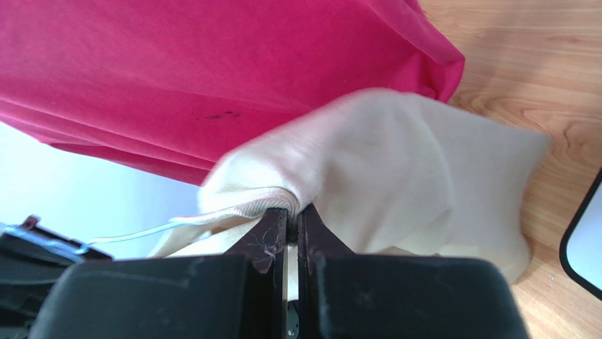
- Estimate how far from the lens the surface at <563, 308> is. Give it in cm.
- Close to 24.5 cm.
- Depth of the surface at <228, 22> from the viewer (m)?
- About 0.212 m from the camera.
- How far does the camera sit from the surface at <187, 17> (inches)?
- About 8.0 in from the camera.
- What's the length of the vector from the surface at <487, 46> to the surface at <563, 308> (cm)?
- Roughly 26.2 cm.
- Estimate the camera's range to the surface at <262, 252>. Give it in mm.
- About 82 mm from the camera.
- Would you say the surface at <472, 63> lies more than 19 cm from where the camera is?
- yep
